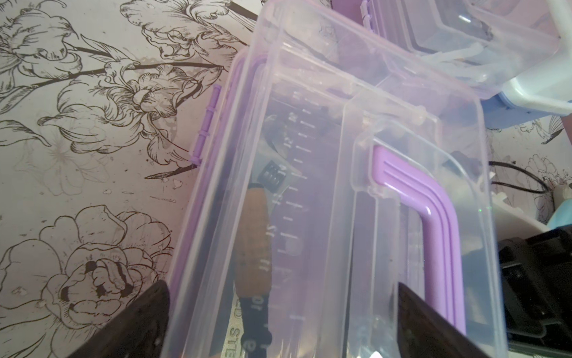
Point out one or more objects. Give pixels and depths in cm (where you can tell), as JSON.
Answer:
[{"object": "orange grip", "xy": [251, 242]}, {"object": "lilac handle", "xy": [432, 214], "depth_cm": 11.5}]

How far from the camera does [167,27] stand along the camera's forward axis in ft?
0.671

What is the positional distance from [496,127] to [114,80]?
489mm

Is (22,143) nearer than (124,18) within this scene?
Yes

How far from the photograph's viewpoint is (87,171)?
164 mm

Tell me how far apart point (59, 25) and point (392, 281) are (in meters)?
0.307

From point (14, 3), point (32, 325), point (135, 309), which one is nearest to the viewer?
point (135, 309)

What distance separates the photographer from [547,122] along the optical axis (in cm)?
42.7

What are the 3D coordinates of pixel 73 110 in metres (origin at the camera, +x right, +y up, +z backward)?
(-0.163, 0.050, -0.167)

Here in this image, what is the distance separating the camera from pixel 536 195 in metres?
0.364

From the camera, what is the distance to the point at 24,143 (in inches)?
6.05

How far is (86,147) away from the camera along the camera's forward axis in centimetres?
16.6

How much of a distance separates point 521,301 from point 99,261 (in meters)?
0.295

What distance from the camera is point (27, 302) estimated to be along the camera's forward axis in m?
0.142

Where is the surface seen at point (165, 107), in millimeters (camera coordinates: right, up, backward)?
(-105, 58, -191)

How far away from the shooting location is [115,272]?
6.30 inches

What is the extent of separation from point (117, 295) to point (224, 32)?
23.3 cm

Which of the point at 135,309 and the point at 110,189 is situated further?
the point at 110,189
